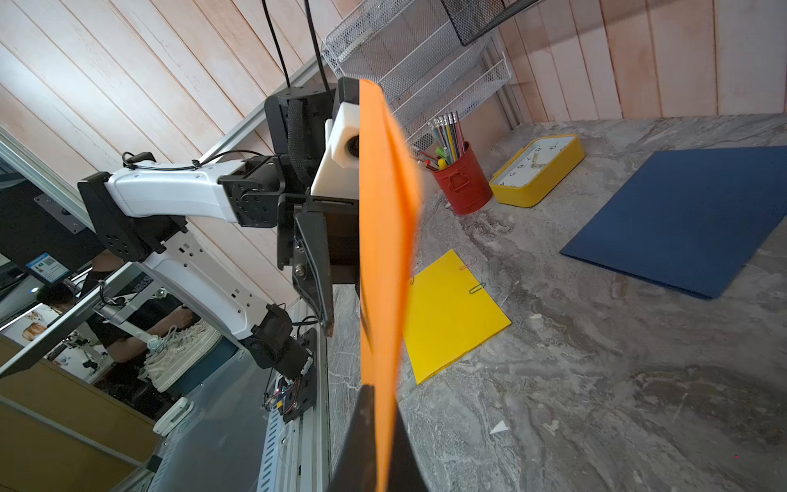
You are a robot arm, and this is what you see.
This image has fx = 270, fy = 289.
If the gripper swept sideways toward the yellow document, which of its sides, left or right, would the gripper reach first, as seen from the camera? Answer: left
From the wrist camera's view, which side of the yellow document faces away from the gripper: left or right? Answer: right
